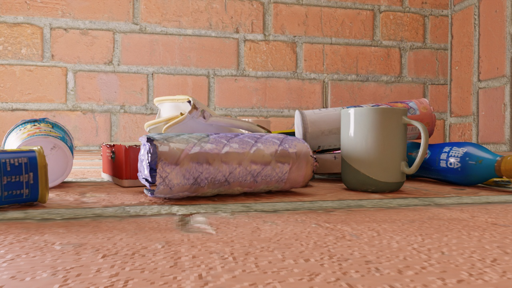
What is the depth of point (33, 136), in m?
0.47
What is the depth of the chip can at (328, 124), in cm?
60.5
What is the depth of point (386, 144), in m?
0.43
